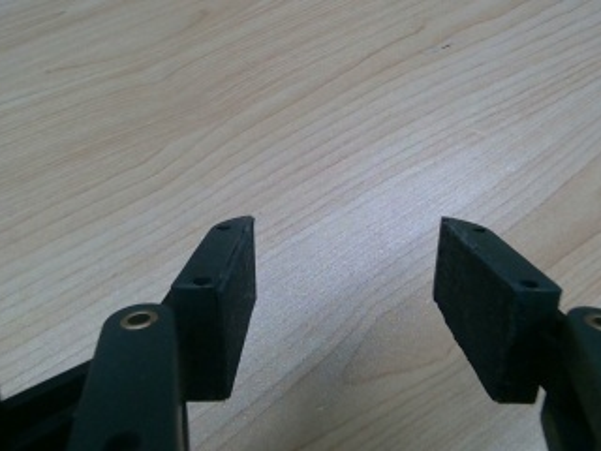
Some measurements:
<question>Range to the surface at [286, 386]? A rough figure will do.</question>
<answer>0.13 m</answer>
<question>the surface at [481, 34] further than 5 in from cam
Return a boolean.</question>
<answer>true</answer>
